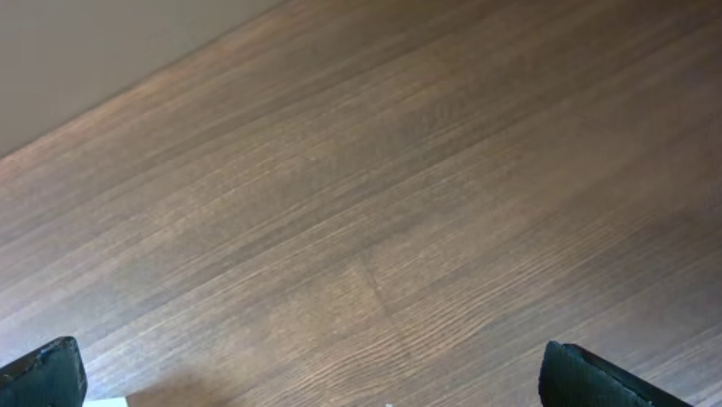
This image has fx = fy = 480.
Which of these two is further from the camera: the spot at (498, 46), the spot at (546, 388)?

That would be the spot at (498, 46).

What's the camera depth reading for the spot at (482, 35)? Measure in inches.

It's roughly 19.3 in from the lens.

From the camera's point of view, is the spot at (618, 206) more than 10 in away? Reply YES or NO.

YES

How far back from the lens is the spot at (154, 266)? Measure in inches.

Close to 16.8 in.

